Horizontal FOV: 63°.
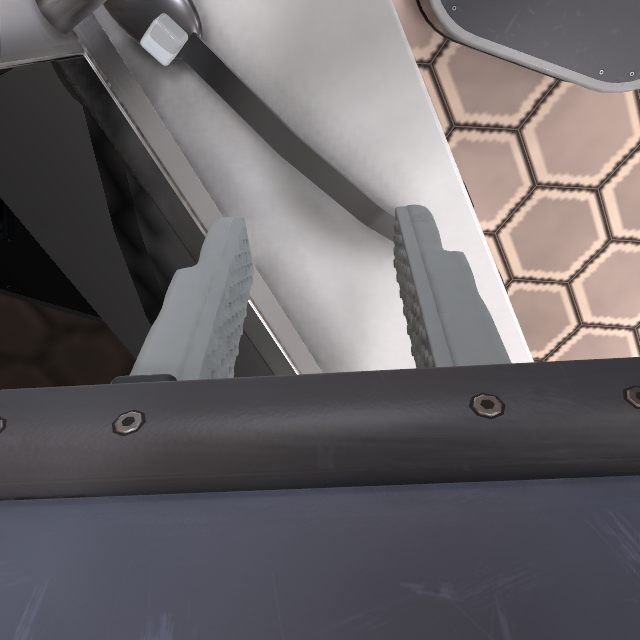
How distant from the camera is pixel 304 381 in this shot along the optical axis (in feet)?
0.256

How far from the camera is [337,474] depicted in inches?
2.52

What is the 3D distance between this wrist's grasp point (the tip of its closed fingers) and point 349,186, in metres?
0.222

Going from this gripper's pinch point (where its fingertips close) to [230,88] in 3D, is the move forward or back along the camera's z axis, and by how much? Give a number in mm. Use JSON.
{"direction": "forward", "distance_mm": 186}

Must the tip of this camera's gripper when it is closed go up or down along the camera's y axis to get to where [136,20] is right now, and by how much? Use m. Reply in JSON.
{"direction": "up", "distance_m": 0.172}

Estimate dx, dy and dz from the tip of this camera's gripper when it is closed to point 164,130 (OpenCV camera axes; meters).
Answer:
(-0.106, -0.104, 0.191)

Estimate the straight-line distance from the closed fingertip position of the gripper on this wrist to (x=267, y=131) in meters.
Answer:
0.222

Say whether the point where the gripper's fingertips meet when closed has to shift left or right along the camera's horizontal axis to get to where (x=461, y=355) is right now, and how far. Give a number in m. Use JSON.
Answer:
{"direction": "right", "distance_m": 0.026}

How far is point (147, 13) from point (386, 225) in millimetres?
215

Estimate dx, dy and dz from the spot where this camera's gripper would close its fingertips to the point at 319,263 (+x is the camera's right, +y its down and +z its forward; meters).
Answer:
(-0.001, -0.023, 0.278)

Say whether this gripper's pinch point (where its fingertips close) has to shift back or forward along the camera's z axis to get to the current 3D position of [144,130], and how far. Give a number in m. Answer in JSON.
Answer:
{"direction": "forward", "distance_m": 0.164}

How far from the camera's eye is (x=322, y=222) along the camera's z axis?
1.382ft

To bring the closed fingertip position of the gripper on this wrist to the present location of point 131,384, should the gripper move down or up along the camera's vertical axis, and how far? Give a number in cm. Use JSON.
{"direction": "down", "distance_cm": 3.5}

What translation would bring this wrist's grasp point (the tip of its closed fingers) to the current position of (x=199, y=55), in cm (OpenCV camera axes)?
(-8.1, -15.1, 18.2)

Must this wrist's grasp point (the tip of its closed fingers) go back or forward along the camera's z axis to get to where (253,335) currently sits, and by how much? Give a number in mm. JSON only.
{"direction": "forward", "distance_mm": 199}

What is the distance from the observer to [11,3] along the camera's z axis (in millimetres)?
251

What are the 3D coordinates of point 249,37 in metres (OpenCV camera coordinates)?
(-0.048, -0.194, 0.356)

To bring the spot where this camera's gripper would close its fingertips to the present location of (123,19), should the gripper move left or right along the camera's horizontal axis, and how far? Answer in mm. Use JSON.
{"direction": "left", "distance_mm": 131}
